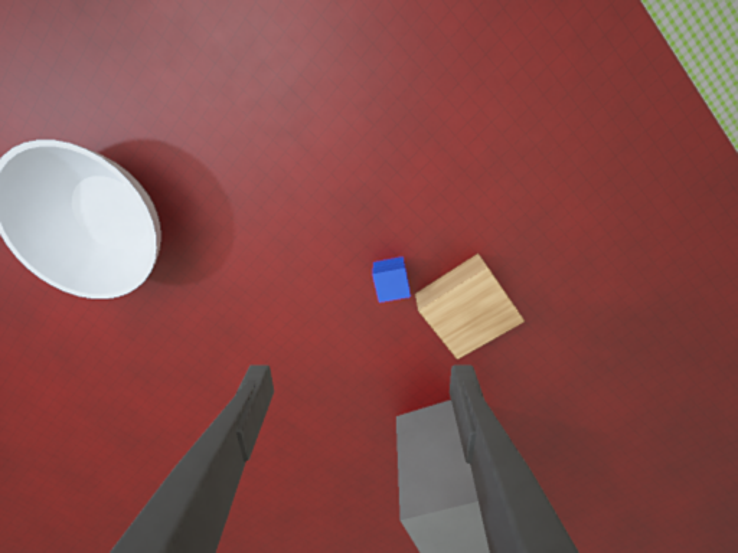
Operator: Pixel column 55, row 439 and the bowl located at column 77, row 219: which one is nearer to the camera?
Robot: bowl located at column 77, row 219
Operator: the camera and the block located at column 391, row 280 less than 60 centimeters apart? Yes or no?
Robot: Yes
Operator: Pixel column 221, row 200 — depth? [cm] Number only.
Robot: 24.0
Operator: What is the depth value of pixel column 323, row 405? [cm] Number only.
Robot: 30.9
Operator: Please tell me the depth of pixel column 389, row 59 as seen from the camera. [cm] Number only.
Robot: 20.4
